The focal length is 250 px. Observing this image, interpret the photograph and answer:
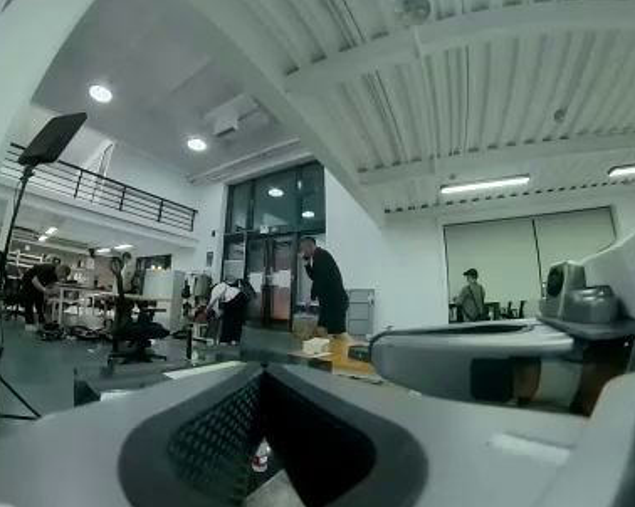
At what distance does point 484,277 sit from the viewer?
4287 mm

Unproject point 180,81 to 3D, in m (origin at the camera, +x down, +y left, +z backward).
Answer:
(-3.693, 2.750, -4.143)

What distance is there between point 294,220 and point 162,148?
4355mm

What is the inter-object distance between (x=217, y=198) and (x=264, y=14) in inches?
260.77

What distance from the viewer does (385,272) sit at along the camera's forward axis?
16.283 feet

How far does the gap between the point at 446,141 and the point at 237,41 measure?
8.059 ft

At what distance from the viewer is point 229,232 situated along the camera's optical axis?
7.056m

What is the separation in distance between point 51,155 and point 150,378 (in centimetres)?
112.8

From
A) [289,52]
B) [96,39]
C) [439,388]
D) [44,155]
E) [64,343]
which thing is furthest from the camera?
[96,39]

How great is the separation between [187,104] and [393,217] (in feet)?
17.363

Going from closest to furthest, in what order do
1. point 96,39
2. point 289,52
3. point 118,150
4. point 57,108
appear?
point 289,52
point 96,39
point 57,108
point 118,150

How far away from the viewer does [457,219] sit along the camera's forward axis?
461.4cm

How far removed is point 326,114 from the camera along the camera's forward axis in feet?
7.513

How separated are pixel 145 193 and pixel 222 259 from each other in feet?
9.528

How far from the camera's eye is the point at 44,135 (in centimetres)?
74.9

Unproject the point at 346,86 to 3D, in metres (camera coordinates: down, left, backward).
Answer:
(-1.405, -0.300, -1.929)

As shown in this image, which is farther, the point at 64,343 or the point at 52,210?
the point at 52,210

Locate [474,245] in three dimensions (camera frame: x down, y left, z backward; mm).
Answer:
(-111, -2883, -4463)

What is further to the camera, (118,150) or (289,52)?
(118,150)

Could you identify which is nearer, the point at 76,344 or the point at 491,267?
the point at 76,344

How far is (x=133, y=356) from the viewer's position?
2086 millimetres

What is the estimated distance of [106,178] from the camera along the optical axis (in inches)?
186.90

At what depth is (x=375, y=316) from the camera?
487.4cm
